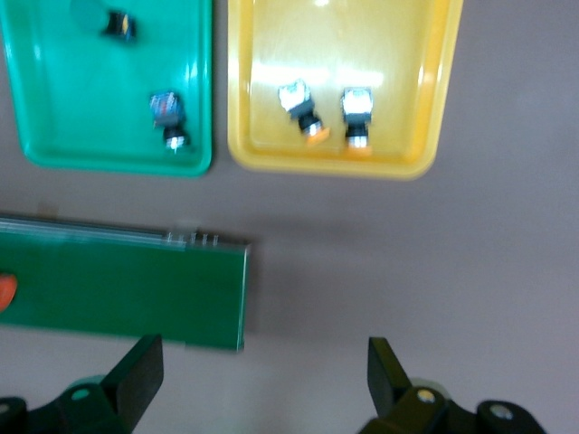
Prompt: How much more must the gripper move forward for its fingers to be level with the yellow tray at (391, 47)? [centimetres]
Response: 29.5 cm

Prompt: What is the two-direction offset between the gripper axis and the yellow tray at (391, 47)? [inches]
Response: 5.4 in right, 9.4 in up

